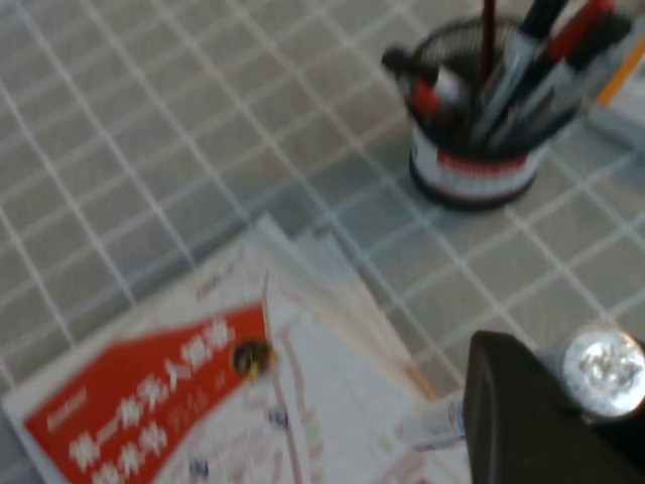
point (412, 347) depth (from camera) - 36.9 centimeters
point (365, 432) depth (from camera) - 32.8 centimeters
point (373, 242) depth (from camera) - 39.6 centimeters
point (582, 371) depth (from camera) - 9.3 centimeters
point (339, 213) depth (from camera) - 40.6 centimeters
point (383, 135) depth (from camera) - 42.1 centimeters
